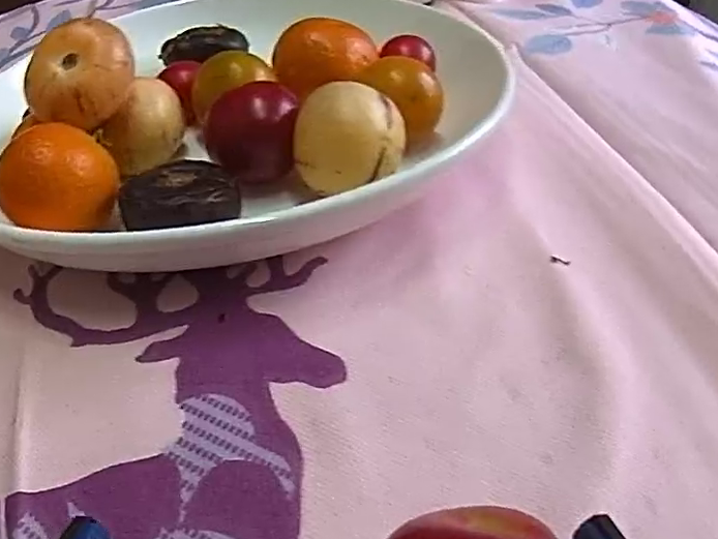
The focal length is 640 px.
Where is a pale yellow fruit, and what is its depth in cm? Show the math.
Location: (351, 130)
Endpoints: (293, 145), (403, 123)
Span in pixels = sqrt((403 - 293)^2 + (145 - 123)^2) = 112 px
Real span ≈ 3.7 cm
Distance from the camera = focal length * real span / span in pixels = 640 * 3.7 / 112 = 21.1 cm
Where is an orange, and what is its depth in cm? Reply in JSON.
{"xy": [52, 177], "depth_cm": 18.3}
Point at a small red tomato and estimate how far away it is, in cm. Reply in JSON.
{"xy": [409, 41], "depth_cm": 26.7}
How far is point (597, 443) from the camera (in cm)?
16.3
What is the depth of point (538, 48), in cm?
33.3
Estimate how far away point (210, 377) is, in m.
0.18
